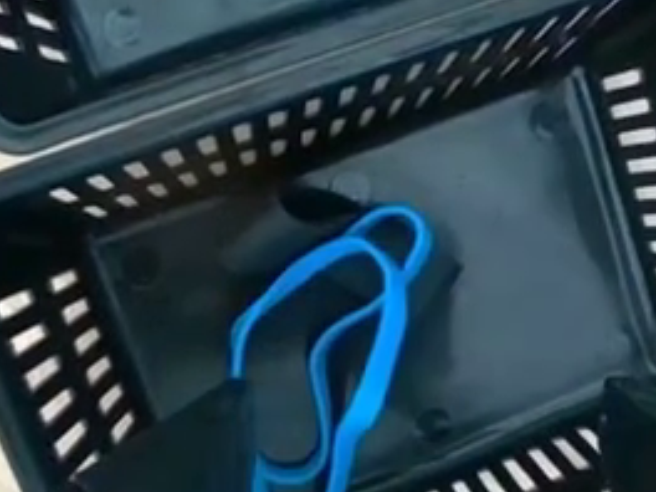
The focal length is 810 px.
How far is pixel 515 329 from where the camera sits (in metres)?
0.20

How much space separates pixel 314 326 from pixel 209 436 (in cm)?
11.0

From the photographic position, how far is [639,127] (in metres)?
0.19

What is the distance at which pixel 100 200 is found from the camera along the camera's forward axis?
0.16 metres

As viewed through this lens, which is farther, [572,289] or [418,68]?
[572,289]

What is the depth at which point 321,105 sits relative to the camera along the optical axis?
15.3 centimetres

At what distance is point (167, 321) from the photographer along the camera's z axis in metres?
0.19

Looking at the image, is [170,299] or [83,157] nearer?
[83,157]

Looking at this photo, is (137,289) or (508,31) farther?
(137,289)

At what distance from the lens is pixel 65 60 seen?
17.6 cm

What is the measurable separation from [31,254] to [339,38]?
0.242 ft

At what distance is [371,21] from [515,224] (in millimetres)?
78

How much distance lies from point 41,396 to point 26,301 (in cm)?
1.9

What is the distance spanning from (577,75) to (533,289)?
0.176 ft

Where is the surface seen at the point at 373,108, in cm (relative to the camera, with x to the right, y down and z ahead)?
(1.0, -2.9, 17.1)

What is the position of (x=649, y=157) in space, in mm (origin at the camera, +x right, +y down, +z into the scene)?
(75, -21, 186)

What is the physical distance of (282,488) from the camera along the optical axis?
195 mm

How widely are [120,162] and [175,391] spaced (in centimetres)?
7.0

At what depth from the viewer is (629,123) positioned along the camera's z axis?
7.40 inches

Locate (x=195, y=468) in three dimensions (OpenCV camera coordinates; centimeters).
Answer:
(-1.2, 2.1, 7.6)

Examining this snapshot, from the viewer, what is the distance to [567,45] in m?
0.18
